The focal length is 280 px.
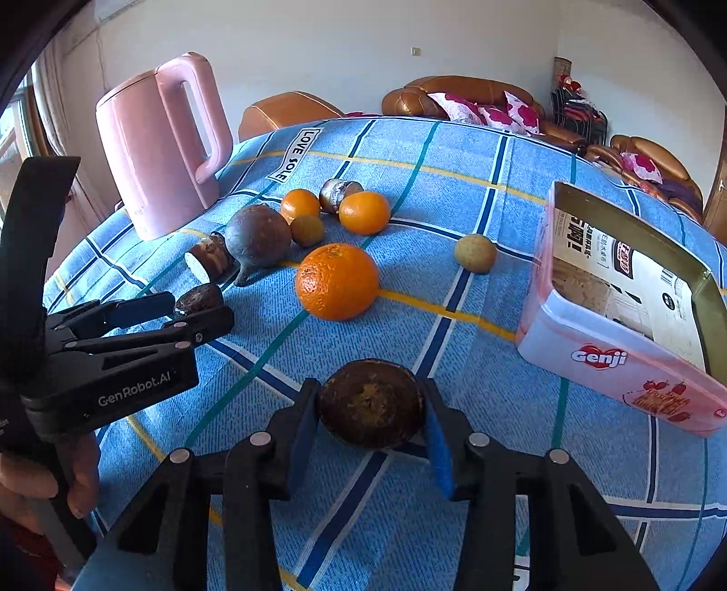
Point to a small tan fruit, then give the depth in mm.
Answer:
[475, 253], 167 mm

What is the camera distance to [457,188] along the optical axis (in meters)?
0.236

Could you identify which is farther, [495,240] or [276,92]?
[276,92]

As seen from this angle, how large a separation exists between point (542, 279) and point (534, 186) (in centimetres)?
16.4

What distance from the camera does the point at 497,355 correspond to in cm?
13.8

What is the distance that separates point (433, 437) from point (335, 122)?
37.0cm

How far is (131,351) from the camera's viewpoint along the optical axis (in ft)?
0.265

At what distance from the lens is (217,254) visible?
186mm

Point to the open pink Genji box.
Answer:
[623,364]

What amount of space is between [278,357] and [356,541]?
102mm

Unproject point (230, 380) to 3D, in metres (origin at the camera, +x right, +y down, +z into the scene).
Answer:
(-0.074, 0.037, 0.136)

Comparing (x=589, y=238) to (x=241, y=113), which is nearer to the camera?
(x=589, y=238)

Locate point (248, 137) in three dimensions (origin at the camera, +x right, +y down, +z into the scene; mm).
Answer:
(-660, -978, 1237)

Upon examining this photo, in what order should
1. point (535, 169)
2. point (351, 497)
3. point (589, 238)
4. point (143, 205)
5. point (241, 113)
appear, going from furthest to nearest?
1. point (241, 113)
2. point (143, 205)
3. point (535, 169)
4. point (589, 238)
5. point (351, 497)

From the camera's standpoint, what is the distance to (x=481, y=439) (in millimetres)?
73

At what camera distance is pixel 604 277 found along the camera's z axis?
0.537 ft

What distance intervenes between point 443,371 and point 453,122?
283 mm

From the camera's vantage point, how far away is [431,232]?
0.211 meters

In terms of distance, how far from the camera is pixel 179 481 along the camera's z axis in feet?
0.168
